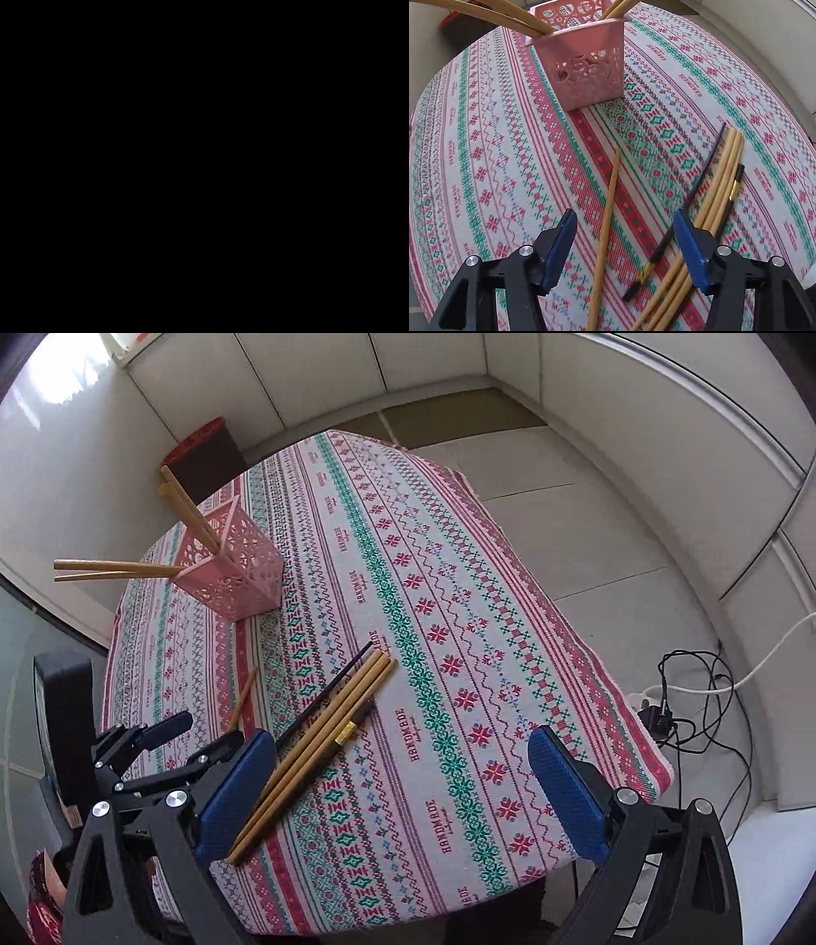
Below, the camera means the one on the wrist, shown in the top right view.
Query: Check whether the distance from the camera to the pink lattice basket near (591, 66) exceeds 3.1 inches. Yes or no?
Result: yes
Query: please estimate depth for the spot at (626, 279)
Use inches. A rough figure will do. Spell it out.
Result: six inches
Query: Based on this photo, what's the distance between the pink lattice basket near (591, 66) and the single wooden chopstick near (606, 236), in inches? A rough figure will do. Spell it out.
Result: six inches
Query: What is the distance between the camera and the single wooden chopstick near (606, 236), in inches? A rough figure will do. Spell it out.
Result: six inches
Query: What's the front-to-back distance from the spot at (738, 299) to the spot at (736, 182), relative to the camera, in inches? A rough figure will do. Spell it out.
Result: five inches
